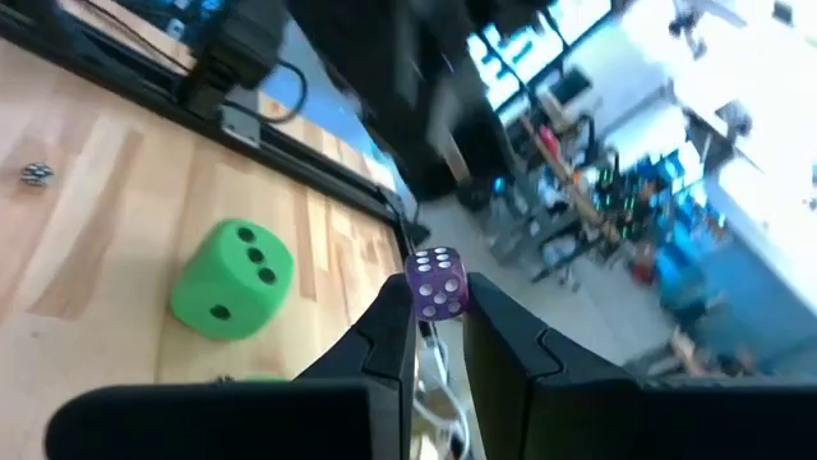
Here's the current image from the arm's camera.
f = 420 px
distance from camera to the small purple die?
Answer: 10 centimetres.
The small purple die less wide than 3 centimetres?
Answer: Yes.
